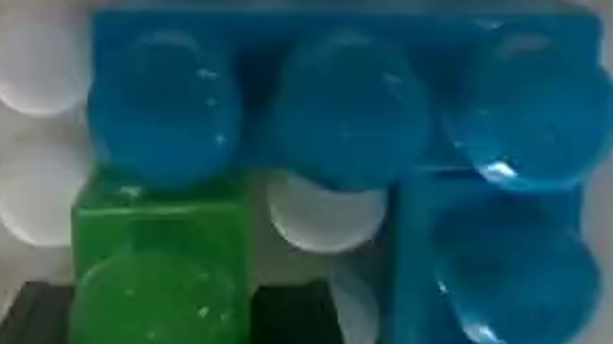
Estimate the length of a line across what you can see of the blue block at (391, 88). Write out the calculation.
Physical size ≈ 8.8 cm
Endpoints: (95, 85), (612, 91)
Apparent size = √((612 − 95)² + (91 − 85)²) = 517 px
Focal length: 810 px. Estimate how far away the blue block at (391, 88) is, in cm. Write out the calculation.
Depth = focal length × physical size ÷ apparent size = 810 × 8.8 ÷ 517 = 13.8 cm
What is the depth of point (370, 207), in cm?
18.0
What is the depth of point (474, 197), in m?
0.155
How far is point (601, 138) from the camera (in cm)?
13.5
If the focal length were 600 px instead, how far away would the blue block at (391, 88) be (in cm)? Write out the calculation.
Depth = focal length × physical size ÷ apparent size = 600 × 8.8 ÷ 517 = 10.2 cm
